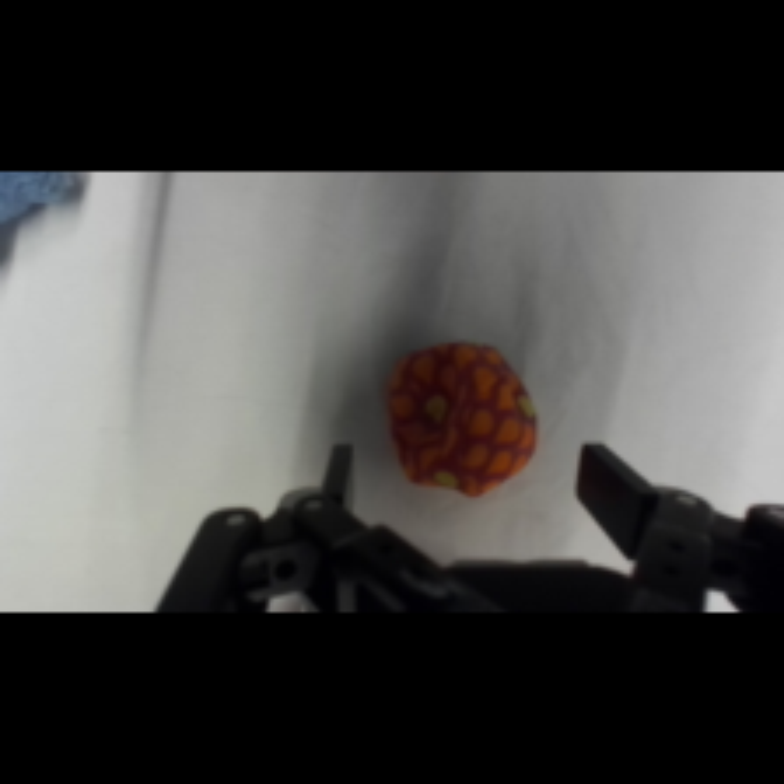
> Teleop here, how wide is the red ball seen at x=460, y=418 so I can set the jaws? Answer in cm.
6.0cm
